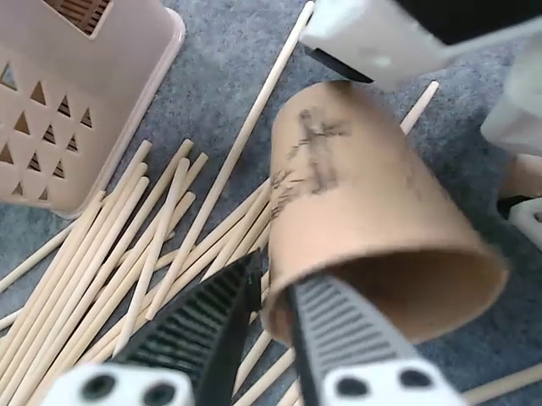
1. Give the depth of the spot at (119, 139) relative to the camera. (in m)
0.230 metres
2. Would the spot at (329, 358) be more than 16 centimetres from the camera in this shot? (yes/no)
No
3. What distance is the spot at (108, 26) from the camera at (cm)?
18.9 centimetres
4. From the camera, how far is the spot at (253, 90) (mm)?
216 millimetres
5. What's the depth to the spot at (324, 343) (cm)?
8.6 centimetres
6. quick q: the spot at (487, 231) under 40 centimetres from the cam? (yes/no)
Yes
